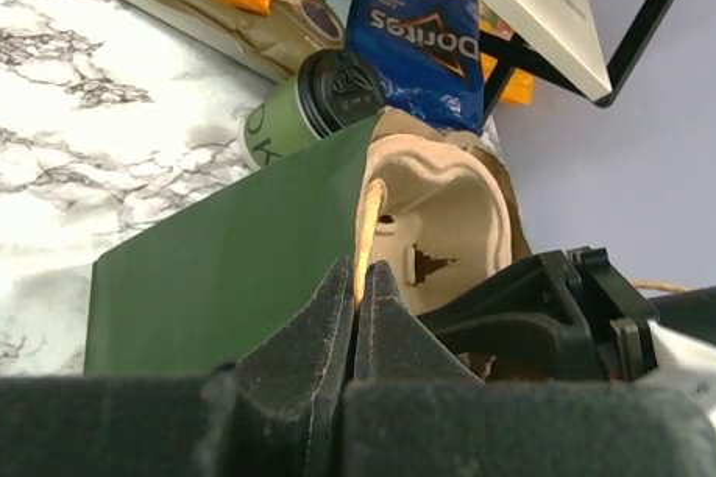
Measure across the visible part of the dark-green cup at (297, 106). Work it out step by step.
Physical size: about 12.3 cm
Endpoints: (244, 132), (373, 70)
Size in the image = sqrt((373 - 244)^2 + (132 - 70)^2) = 143 px
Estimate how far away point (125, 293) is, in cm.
35.9
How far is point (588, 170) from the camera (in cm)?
86.3
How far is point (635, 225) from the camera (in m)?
0.82
